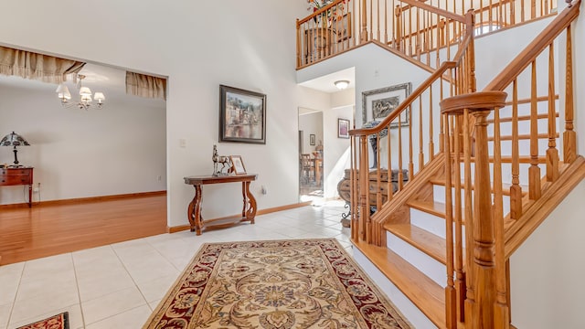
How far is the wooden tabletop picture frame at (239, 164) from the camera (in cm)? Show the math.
Edges: (238, 155), (238, 174)
Real size ≈ 28.1 cm
Apparent size = 174 - 155 = 19 px
Focal length ≈ 250 px
Distance from the camera = focal length * real size / apparent size = 250 * 28.1 / 19 = 369.7 cm
